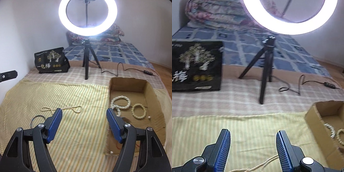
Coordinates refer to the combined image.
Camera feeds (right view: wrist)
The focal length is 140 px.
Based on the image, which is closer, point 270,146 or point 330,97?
point 270,146

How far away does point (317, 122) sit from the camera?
1.146 feet

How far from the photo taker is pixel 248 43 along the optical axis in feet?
2.894

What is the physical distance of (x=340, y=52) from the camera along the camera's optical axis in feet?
6.300

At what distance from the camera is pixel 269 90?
0.494 metres

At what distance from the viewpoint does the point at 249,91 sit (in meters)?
0.464

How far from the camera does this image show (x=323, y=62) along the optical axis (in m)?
1.959

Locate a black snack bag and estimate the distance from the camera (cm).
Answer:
[184,66], 35.8 cm

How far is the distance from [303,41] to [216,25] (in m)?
1.181

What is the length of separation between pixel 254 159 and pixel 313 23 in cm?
38.3

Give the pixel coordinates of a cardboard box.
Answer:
(321, 113)

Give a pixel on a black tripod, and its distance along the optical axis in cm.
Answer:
[266, 67], 42.1 cm

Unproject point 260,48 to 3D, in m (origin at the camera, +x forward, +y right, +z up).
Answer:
(0.860, 0.015, 0.233)

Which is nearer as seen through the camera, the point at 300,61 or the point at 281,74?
the point at 281,74

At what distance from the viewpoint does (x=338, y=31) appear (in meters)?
1.690

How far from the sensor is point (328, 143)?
0.990ft

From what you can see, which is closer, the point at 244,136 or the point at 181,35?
the point at 244,136

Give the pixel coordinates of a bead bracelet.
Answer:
[343,136]

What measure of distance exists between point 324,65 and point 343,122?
5.327ft

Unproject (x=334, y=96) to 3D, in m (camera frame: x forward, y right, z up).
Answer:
(0.578, 0.345, -0.040)

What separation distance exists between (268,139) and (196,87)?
0.248 metres

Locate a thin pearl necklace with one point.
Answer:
(252,169)
